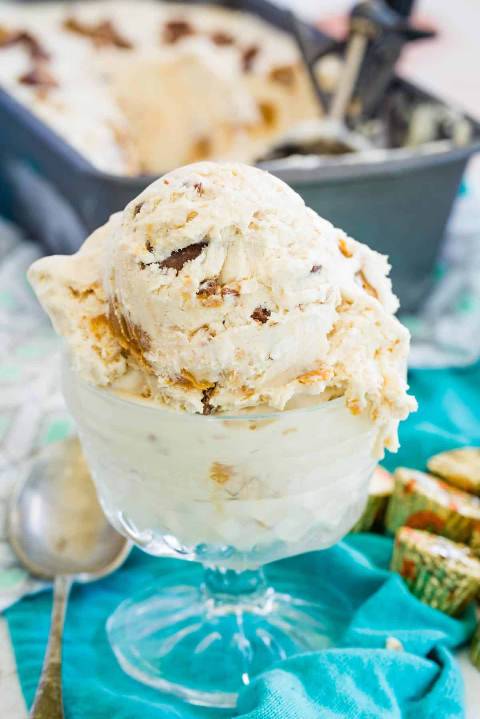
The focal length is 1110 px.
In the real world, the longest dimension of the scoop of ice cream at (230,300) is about 0.099 meters.
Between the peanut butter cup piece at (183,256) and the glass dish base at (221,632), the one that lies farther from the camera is the glass dish base.
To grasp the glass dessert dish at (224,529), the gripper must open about 0.081 meters.
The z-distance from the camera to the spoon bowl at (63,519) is 0.377 meters.
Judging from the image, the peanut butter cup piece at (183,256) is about 0.013 meters long.
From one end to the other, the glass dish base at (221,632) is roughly 0.079 meters.
